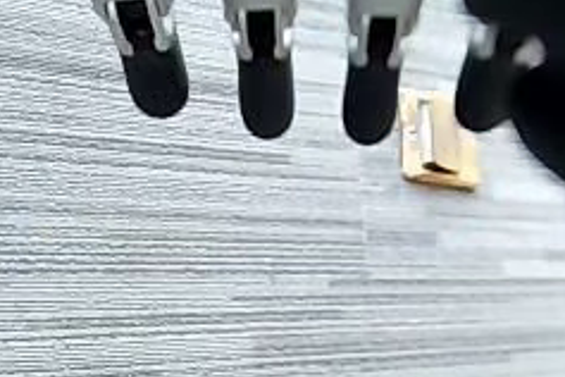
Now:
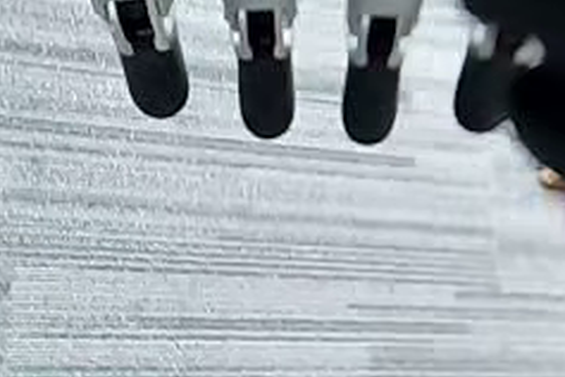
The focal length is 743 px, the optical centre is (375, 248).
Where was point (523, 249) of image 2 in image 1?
[389, 238]
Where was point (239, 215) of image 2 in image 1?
[123, 214]
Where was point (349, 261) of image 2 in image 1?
[234, 257]
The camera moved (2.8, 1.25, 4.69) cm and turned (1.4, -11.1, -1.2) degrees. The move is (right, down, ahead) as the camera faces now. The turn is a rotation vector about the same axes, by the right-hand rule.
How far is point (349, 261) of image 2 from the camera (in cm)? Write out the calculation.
Same point in image 1: (234, 257)
Lens distortion: small
With the camera's turn undone = (234, 257) rotated by (-1.4, 11.1, 1.2) degrees = (379, 273)
Shift in x = 379 - 349 = 30 px
Pixels from centre = 379 - 375 = 4 px
Depth = (focal length * move right - pixels from centre * move ahead) / shift = (743 * 2.8 - 4 * 4.69) / 30 = (2080.4 - 18.76) / 30 = 2061.64 / 30 = 68.7 cm
